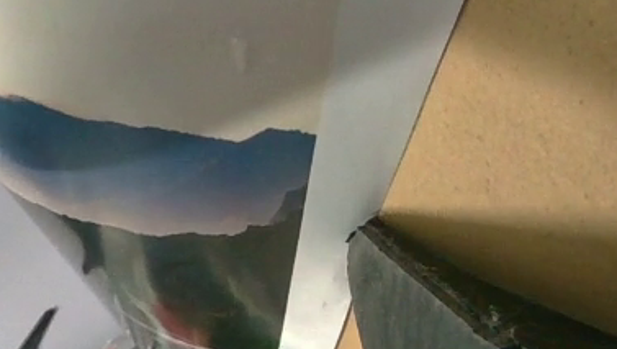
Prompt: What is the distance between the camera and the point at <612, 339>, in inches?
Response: 3.8 in

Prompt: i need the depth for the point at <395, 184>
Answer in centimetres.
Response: 12.9 cm

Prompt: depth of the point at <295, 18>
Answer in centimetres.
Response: 9.8 cm

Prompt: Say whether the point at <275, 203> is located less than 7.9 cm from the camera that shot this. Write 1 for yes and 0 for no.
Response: 0

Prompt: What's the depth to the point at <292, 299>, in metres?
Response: 0.181 m

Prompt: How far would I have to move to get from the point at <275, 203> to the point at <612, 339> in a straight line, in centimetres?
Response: 6.3 cm

